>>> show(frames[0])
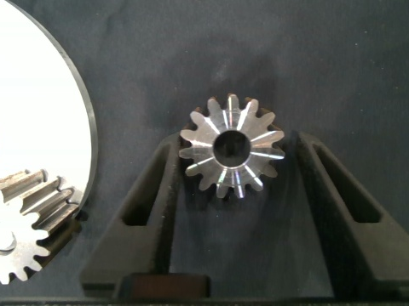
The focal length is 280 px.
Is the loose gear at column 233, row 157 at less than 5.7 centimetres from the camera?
no
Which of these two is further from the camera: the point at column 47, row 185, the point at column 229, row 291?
the point at column 229, row 291
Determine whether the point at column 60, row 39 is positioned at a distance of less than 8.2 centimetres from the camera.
no
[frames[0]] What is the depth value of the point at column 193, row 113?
10.7 centimetres
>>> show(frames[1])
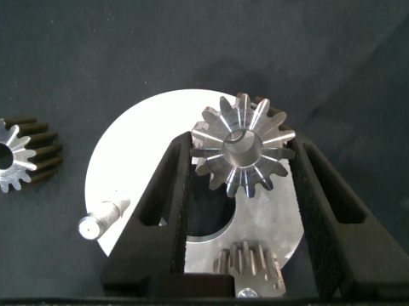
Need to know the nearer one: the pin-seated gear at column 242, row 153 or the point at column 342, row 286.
the point at column 342, row 286
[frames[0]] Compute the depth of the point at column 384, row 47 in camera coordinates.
12.0 centimetres
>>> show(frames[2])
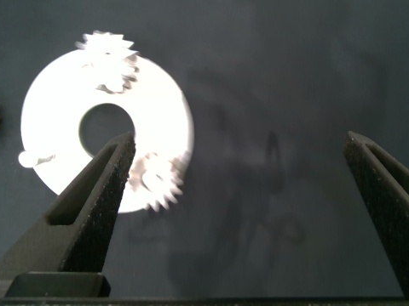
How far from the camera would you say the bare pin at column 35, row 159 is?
21.2 centimetres
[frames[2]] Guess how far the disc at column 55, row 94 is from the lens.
22.9 centimetres
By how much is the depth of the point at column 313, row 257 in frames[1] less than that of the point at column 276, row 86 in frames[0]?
3.7 centimetres
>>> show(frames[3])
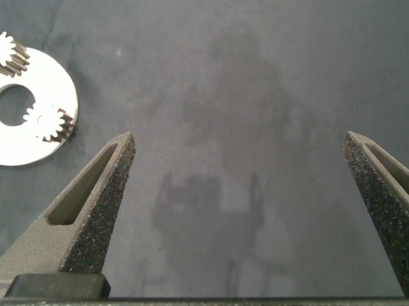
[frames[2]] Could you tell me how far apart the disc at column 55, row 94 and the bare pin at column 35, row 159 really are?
5.6 centimetres
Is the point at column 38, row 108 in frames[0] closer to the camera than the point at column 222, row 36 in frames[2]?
yes
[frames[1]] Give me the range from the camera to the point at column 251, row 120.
10.5 centimetres
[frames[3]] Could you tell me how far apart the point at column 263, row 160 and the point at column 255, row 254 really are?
11.3 centimetres
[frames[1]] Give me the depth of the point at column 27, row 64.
17.1 centimetres
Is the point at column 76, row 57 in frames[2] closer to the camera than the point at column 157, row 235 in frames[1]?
no
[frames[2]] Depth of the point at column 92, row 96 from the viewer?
23.1 centimetres
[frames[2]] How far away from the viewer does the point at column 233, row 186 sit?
24.8 centimetres
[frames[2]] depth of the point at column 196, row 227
25.3 centimetres
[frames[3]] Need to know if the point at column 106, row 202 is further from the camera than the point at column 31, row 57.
no
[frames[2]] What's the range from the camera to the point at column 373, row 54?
23.4 centimetres
